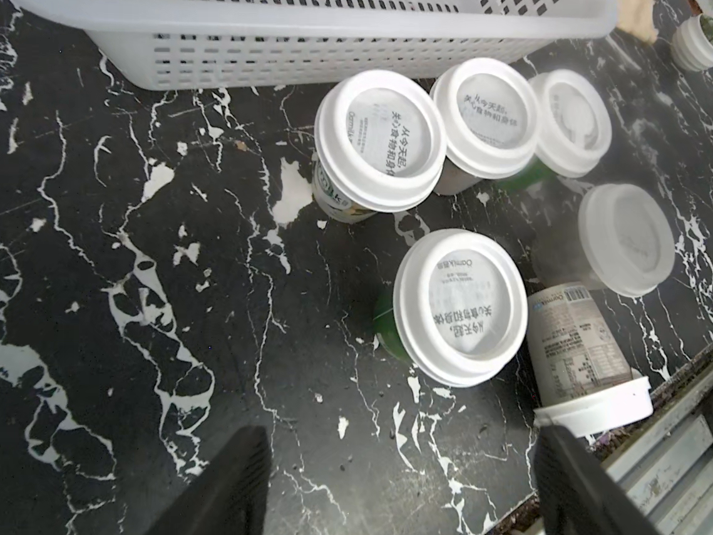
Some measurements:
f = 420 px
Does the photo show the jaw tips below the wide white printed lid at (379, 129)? Yep.
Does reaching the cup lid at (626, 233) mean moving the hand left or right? Right!
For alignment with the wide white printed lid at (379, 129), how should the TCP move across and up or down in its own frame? Move 0.014 m left and 0.023 m up.
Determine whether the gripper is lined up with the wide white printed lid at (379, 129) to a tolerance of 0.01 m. Nope
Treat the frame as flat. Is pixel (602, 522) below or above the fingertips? Pixel (602, 522) appears below the fingertips in the frame.
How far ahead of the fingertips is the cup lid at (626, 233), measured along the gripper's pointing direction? Estimated 0.181 m.
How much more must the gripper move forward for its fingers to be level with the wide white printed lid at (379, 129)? Roughly 0.154 m ahead of the tips.
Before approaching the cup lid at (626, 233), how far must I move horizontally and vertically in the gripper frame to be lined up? The gripper should go 0.147 m right and 0.051 m down.
